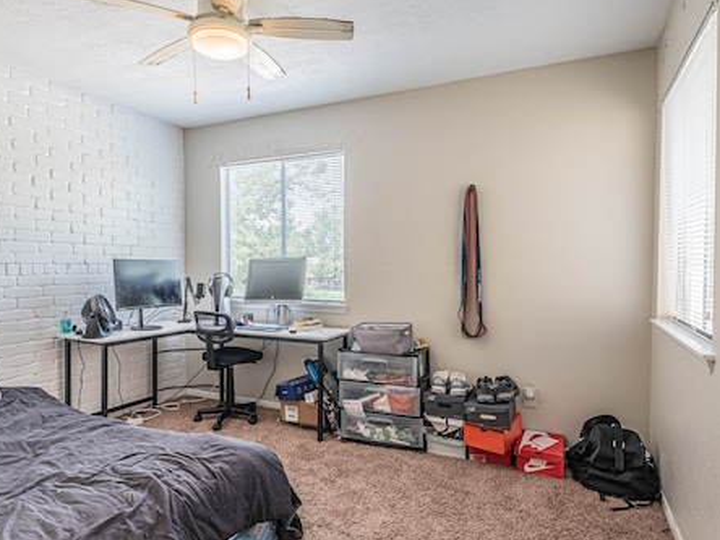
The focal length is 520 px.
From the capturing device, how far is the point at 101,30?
2689 millimetres

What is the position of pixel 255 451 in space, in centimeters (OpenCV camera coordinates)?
(-44, 75, 212)

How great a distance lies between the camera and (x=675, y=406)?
2445 mm

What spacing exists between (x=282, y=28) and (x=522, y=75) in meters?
1.85

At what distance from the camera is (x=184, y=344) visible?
15.1 feet

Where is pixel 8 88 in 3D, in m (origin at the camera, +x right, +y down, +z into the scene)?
(-2.25, -1.16, 3.13)

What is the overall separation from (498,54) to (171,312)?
3.25m

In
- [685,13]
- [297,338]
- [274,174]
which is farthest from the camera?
[274,174]

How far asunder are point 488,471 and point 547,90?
2375mm

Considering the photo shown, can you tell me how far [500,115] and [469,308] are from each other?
4.28 feet

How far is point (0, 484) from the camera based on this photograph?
69.0 inches

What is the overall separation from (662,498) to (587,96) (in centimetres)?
227

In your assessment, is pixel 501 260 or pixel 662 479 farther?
pixel 501 260

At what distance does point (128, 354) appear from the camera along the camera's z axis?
4038mm

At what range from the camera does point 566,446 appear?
3342 millimetres

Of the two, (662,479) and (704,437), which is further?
(662,479)

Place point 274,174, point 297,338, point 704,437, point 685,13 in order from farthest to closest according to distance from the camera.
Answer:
point 274,174
point 297,338
point 685,13
point 704,437

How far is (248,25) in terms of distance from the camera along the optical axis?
221 centimetres

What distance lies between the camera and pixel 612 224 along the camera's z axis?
3.26m

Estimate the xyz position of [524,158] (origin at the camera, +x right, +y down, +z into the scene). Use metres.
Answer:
(1.06, -0.73, 3.48)

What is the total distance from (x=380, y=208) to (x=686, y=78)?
1.97m

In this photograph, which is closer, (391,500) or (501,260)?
(391,500)

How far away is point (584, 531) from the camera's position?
2452mm
